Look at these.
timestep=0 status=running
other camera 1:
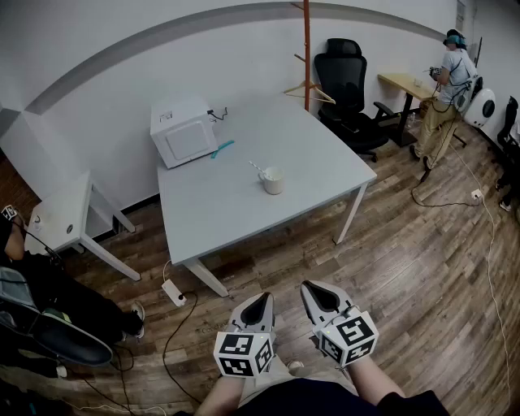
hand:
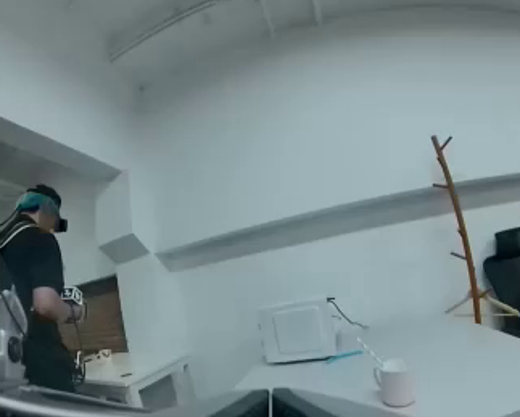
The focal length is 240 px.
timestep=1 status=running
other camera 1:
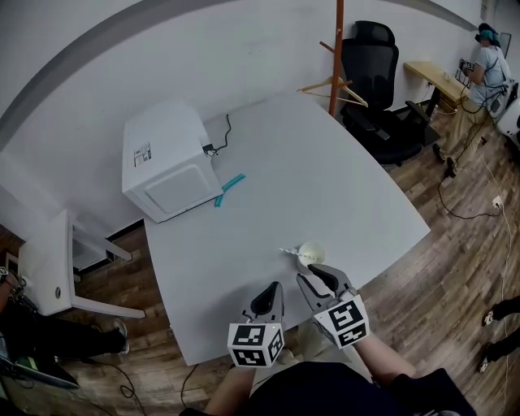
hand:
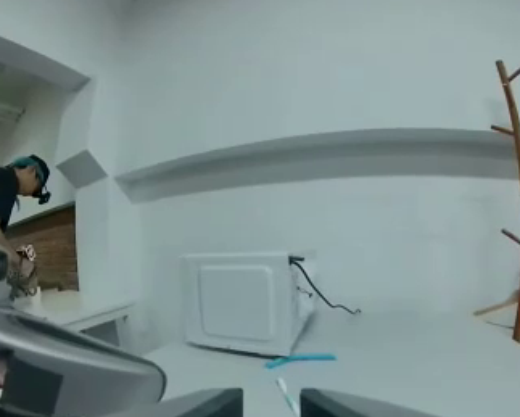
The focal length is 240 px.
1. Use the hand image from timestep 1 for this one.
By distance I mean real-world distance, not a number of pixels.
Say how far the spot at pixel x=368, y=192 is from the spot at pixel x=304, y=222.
1.0 ft
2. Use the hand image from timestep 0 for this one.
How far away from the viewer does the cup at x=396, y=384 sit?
1.3 ft
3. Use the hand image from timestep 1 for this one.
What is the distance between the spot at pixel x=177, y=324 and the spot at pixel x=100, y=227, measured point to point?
2.6 ft
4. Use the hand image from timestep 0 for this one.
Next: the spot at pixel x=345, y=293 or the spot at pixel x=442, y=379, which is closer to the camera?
The spot at pixel x=442, y=379
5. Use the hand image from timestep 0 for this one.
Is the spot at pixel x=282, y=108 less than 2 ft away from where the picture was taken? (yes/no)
No
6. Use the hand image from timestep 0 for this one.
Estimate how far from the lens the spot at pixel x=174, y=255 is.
6.1 ft
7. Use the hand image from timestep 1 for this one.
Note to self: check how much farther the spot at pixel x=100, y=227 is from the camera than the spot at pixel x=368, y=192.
1.1 ft
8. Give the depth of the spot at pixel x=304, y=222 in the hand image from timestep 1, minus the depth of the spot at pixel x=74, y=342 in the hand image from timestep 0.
-2.9 ft
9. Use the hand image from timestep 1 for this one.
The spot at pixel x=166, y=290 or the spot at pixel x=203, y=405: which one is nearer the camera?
The spot at pixel x=203, y=405
